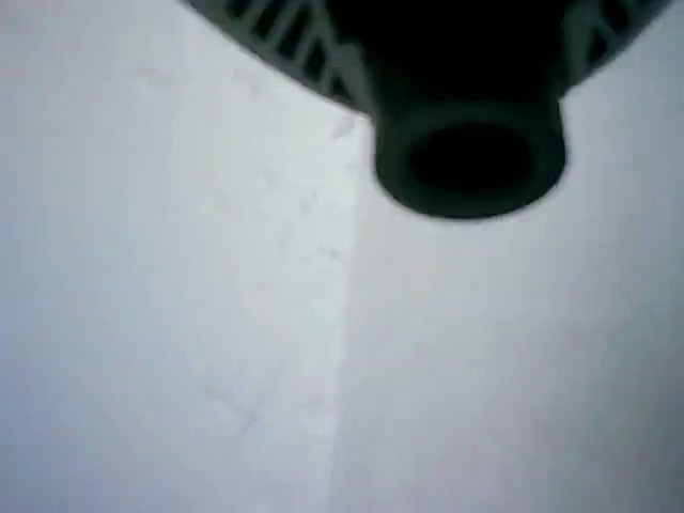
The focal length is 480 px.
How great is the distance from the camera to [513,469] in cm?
25.6

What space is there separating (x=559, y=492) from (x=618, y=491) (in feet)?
0.107

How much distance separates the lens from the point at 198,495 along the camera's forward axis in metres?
0.250

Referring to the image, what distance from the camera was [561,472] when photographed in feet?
0.844

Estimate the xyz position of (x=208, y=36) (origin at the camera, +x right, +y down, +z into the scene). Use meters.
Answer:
(-0.069, -0.106, 0.232)

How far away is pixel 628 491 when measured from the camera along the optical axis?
0.851ft

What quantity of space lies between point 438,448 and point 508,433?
37mm

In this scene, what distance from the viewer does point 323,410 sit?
0.250 metres

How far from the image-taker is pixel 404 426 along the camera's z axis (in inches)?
9.93

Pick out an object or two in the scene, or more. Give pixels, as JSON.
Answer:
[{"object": "held sleeve", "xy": [469, 160]}]

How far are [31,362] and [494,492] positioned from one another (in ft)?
0.809

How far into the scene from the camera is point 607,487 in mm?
259

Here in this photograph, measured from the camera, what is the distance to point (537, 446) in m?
0.256

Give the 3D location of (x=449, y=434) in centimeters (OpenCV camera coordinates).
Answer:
(5.0, 9.3, 25.3)
